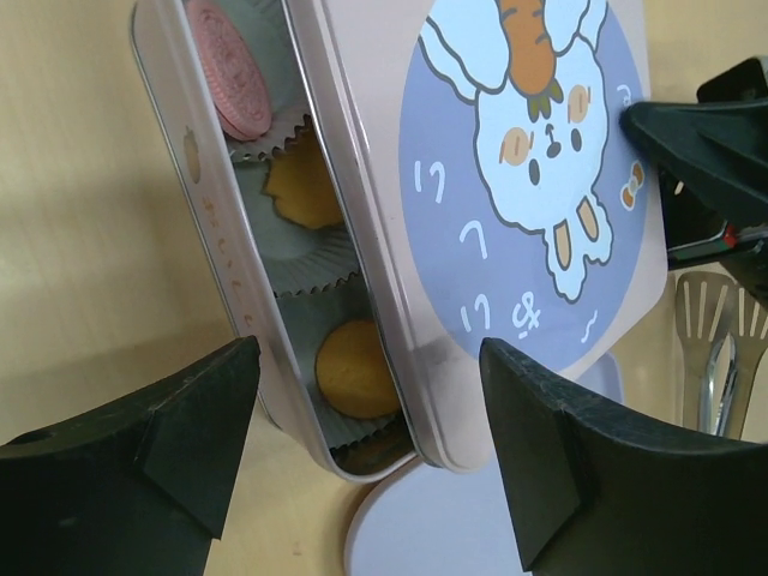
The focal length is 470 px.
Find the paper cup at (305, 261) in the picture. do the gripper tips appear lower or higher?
In the picture, the gripper tips appear lower than the paper cup at (305, 261).
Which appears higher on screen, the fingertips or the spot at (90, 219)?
The spot at (90, 219) is higher in the photo.
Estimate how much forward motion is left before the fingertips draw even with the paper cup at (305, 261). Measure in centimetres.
4.4 cm forward.
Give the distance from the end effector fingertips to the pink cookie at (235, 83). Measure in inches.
The gap is 3.6 in.
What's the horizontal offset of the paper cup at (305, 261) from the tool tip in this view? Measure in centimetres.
Probably 2.6 cm to the left.
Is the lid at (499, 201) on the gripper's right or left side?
I'd say right.
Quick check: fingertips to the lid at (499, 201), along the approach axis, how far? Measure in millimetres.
Approximately 47 mm.
